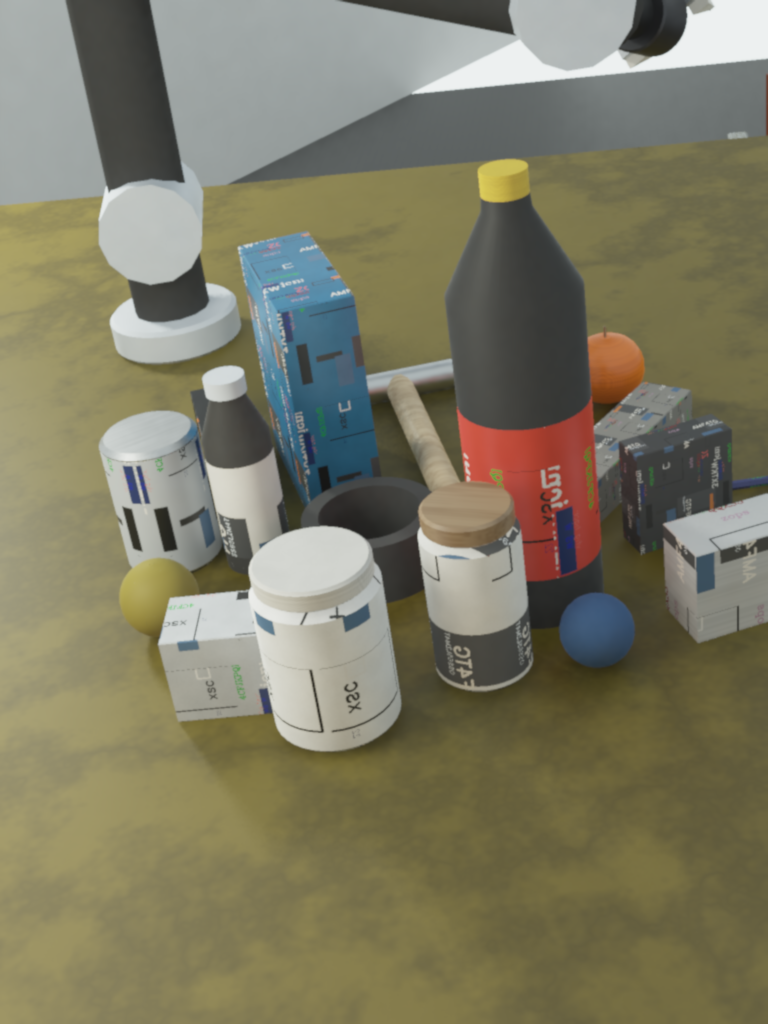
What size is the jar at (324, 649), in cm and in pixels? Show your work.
Physical span: about 14.0 cm
Endpoints: (305, 528), (341, 750)
Span in pixels = sqrt((341 - 305)^2 + (750 - 528)^2) = 225 px
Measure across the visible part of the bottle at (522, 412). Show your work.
Physical span: about 31.6 cm
Endpoints: (506, 160), (536, 628)
Span in pixels = sqrt((536 - 506)^2 + (628 - 160)^2) = 469 px
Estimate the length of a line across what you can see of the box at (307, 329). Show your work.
Physical span: about 21.0 cm
Endpoints: (289, 235), (337, 485)
Span in pixels = sqrt((337 - 289)^2 + (485 - 235)^2) = 255 px
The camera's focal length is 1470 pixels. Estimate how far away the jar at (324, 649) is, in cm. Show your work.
Distance from the camera = focal length * physical span / span in pixels = 1470 * 14.0 / 225 = 91.5 cm
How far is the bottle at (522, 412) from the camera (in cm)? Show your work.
Distance from the camera = focal length * physical span / span in pixels = 1470 * 31.6 / 469 = 99.0 cm
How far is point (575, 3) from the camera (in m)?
1.193
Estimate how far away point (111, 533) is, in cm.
119.3
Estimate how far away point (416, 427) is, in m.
1.228
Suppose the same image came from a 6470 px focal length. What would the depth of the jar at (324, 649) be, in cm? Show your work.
Distance from the camera = focal length * physical span / span in pixels = 6470 * 14.0 / 225 = 402.6 cm
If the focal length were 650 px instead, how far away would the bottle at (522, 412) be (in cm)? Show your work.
Distance from the camera = focal length * physical span / span in pixels = 650 * 31.6 / 469 = 43.8 cm
